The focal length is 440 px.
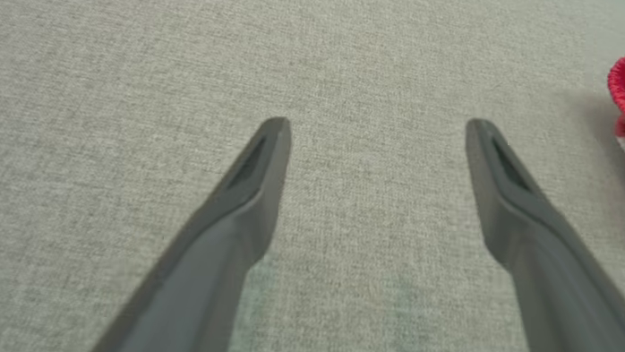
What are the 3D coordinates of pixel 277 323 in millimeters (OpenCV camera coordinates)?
(-10, 43, 138)

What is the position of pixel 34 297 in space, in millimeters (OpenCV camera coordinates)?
(-75, 32, 131)

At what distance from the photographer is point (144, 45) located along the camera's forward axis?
18.6cm

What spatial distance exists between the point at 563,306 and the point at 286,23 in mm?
183

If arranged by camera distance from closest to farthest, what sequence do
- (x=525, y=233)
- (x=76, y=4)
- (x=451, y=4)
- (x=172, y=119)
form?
(x=525, y=233), (x=172, y=119), (x=76, y=4), (x=451, y=4)

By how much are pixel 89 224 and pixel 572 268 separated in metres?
0.132

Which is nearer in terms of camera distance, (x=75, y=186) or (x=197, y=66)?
(x=75, y=186)

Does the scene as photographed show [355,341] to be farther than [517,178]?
Yes

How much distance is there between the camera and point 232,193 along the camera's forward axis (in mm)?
85

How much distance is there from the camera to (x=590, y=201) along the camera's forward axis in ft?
0.602

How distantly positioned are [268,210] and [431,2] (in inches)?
8.53

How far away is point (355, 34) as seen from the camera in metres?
0.216

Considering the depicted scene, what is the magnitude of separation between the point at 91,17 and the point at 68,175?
7.9 cm

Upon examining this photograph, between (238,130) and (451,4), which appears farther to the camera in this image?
(451,4)

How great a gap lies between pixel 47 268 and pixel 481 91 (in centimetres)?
18.9

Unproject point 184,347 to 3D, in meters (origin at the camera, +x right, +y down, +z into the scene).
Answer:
(-0.018, 0.024, 0.068)

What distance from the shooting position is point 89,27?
185mm

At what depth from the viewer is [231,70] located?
0.611ft

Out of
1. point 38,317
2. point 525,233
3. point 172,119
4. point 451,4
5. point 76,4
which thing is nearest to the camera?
point 525,233

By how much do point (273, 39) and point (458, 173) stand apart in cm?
10.4

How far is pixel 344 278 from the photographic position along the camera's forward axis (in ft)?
0.485

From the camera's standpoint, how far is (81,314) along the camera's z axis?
0.429 feet

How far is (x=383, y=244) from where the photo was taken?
6.14 inches
